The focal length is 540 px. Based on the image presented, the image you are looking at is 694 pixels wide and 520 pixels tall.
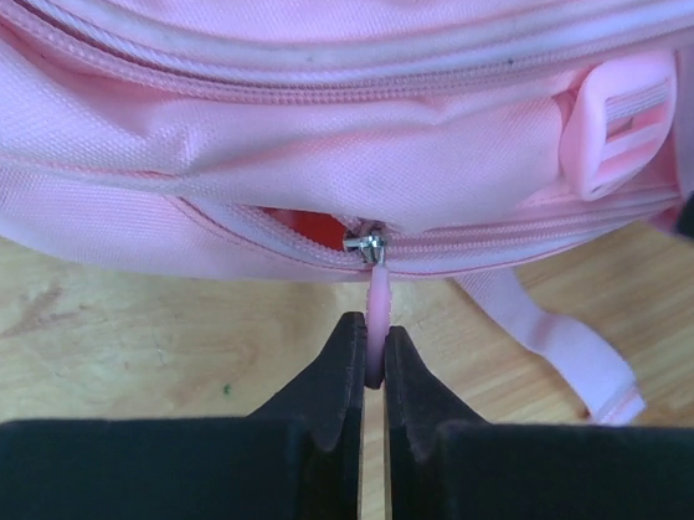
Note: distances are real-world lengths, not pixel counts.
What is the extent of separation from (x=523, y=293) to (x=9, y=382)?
7.22 inches

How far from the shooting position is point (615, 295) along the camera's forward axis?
0.216m

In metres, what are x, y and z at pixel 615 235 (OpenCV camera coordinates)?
(0.110, -0.010, 0.213)

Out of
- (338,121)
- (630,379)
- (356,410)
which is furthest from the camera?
(630,379)

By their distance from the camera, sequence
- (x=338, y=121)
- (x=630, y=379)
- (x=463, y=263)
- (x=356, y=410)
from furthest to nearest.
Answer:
(x=630, y=379)
(x=463, y=263)
(x=338, y=121)
(x=356, y=410)

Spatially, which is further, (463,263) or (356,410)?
(463,263)

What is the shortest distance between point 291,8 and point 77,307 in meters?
0.130

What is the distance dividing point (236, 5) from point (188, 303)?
11.5 cm

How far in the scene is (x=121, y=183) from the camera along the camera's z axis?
10.8 cm

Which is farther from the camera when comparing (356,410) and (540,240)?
(540,240)

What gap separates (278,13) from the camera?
0.097 m

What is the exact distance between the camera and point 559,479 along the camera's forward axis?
0.031 meters

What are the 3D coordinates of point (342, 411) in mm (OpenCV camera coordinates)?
(-1, 23, 83)

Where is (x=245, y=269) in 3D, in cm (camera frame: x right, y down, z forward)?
(-2.6, 0.3, 14.0)

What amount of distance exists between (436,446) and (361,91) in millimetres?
84

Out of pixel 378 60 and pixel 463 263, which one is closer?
pixel 378 60

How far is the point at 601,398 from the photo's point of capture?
0.216 metres

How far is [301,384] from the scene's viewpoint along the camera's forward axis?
0.096 meters

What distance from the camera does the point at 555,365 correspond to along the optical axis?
211mm

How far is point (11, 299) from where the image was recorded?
177 mm

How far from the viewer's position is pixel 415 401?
87 millimetres

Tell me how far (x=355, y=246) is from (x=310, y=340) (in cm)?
7.0

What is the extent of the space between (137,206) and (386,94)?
0.196 feet
